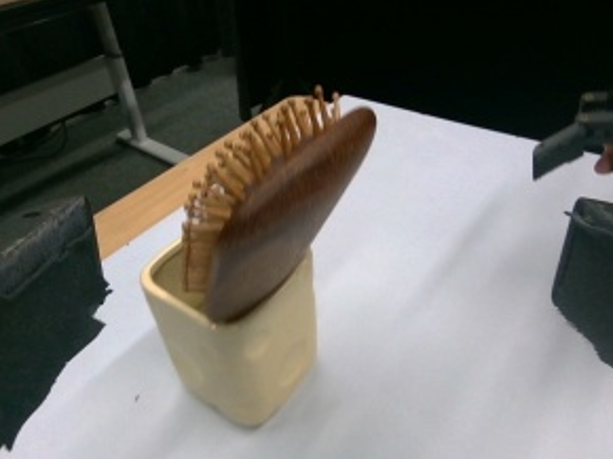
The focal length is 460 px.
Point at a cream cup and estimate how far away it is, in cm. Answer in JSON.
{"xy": [233, 343], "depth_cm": 24.1}
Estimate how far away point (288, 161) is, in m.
0.166
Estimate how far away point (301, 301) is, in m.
0.273
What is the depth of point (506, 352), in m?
0.339
